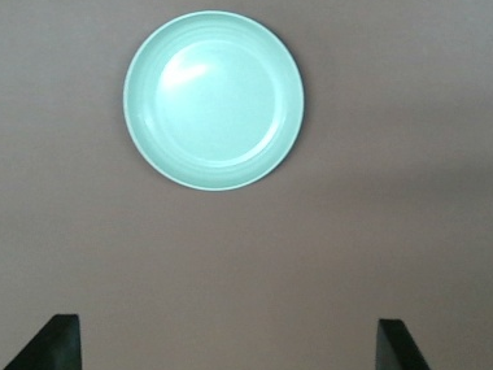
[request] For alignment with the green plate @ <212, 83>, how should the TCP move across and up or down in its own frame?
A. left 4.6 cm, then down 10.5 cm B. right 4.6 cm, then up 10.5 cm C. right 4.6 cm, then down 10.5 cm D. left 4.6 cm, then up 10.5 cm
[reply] D. left 4.6 cm, then up 10.5 cm
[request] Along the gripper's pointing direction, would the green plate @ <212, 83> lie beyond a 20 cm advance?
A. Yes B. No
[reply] A. Yes
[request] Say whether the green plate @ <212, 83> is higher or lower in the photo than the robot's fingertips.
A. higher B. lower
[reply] A. higher
